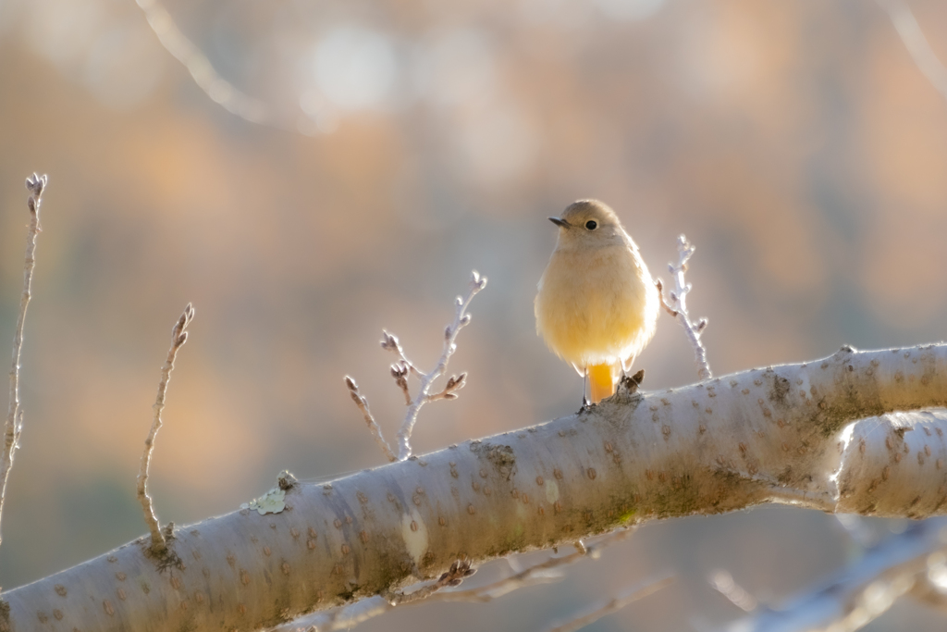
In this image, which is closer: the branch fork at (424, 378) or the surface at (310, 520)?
The surface at (310, 520).
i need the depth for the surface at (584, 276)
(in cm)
86.2 cm.
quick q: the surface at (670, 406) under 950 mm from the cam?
Yep.
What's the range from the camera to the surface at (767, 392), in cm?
56.5 cm.
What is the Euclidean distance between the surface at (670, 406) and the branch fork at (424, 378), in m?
0.132 m.
